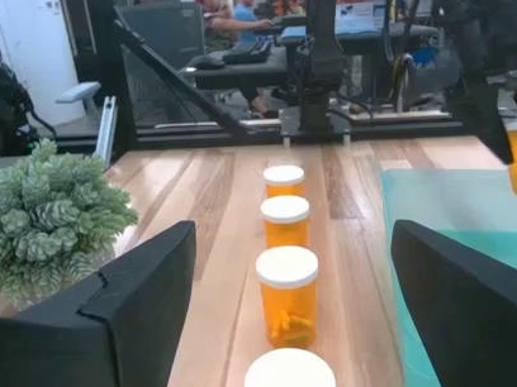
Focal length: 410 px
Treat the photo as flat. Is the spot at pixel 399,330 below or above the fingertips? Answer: below
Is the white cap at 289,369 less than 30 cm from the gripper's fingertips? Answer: yes
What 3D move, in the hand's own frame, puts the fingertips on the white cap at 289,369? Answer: 0.7 cm to the right, 12.0 cm down and 6.7 cm forward
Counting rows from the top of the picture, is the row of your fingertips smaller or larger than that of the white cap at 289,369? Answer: smaller
